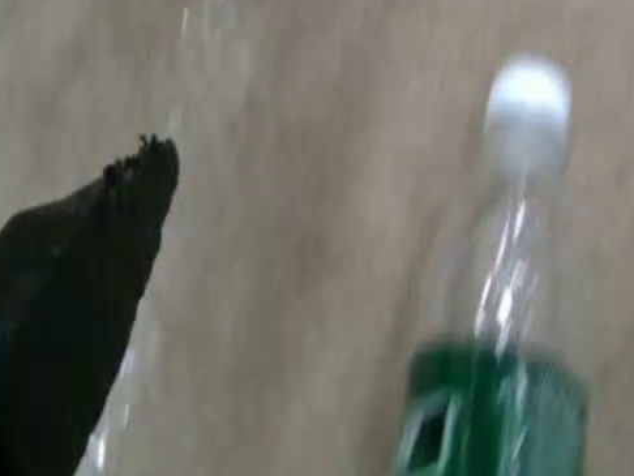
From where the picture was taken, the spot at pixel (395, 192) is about 280 millimetres away.
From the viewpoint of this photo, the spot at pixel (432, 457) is 182 millimetres away.
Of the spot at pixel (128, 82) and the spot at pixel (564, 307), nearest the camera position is the spot at pixel (564, 307).
